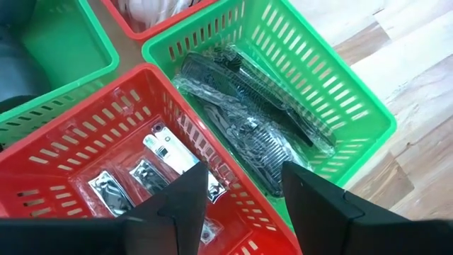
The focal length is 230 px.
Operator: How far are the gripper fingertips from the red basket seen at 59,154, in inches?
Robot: 5.0 in.
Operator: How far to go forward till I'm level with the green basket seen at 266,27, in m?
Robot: 0.117 m.
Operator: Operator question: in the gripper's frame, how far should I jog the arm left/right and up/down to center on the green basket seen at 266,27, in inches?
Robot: 0.9 in to the right; 2.8 in up.
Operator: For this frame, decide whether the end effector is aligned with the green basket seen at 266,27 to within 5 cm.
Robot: no
